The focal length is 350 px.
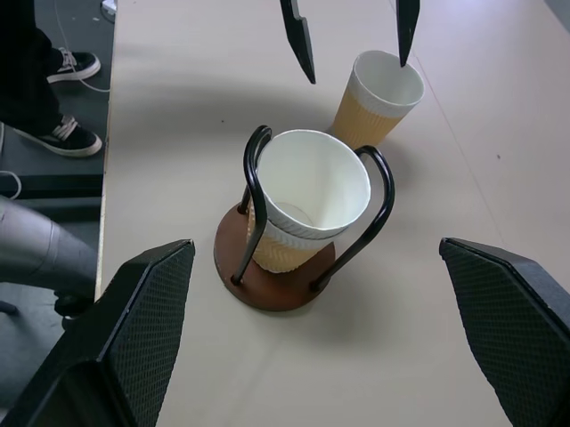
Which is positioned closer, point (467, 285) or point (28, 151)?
point (467, 285)

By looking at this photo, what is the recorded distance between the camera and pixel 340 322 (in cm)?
29.3

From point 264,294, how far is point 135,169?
0.523ft

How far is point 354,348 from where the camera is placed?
0.286 m

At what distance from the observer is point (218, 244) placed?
11.49 inches

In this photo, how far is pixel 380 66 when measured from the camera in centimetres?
35.0

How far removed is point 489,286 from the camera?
8.1 cm

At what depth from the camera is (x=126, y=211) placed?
0.293 m

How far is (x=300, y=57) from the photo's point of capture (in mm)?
284

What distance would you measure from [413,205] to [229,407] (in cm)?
26.0

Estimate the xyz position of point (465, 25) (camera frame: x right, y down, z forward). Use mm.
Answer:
(306, -317, 577)

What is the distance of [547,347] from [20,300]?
1.197 metres

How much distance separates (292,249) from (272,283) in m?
0.065

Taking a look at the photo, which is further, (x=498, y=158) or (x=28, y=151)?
(x=28, y=151)

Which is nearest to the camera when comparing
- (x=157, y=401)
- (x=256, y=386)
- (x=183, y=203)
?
(x=157, y=401)

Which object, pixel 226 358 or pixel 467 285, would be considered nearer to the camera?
pixel 467 285

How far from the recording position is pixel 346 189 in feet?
0.809

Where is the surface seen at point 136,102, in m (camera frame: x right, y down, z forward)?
(-0.144, -0.112, 0.347)

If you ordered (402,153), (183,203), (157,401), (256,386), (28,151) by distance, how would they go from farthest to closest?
(28,151)
(402,153)
(183,203)
(256,386)
(157,401)

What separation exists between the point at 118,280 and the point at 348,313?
0.252 m

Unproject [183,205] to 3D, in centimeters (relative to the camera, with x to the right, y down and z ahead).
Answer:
(-8.6, -0.9, 30.8)

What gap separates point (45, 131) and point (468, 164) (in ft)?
3.961

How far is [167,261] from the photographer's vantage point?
8.3 cm
